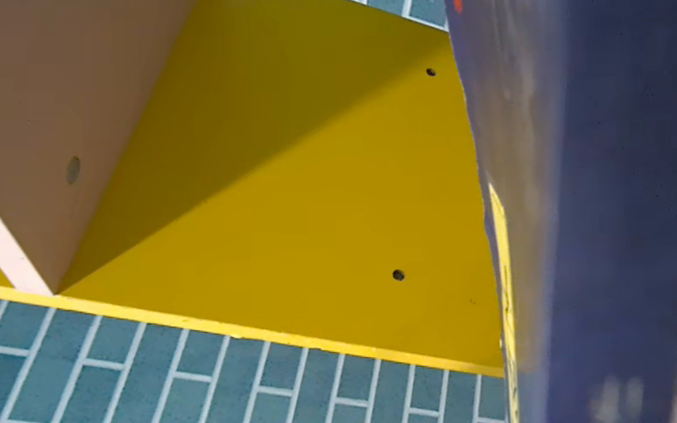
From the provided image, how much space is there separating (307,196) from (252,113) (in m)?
0.052

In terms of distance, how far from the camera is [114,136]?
30.2 centimetres

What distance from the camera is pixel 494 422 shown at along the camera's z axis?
0.685m

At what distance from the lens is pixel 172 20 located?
34.0 cm

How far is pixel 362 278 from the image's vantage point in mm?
292

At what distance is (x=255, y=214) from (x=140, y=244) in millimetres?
46

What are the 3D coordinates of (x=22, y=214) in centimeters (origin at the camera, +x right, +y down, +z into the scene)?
(-9.7, 0.2, 24.5)

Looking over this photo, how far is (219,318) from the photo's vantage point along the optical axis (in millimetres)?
279

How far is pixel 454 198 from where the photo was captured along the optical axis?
31.8 cm

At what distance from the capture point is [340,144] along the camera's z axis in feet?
1.082

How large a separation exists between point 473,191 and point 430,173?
0.97 inches

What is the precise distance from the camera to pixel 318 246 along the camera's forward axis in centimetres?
29.9

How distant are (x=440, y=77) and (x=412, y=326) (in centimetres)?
15.1

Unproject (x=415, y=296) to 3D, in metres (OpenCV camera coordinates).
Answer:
(0.038, 0.039, 0.289)

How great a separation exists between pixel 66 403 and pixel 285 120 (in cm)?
47.6

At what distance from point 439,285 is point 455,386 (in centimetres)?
45.2

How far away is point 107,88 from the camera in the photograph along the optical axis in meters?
0.287

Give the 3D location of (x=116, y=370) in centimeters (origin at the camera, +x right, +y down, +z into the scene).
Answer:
(-20.8, 15.4, 70.8)
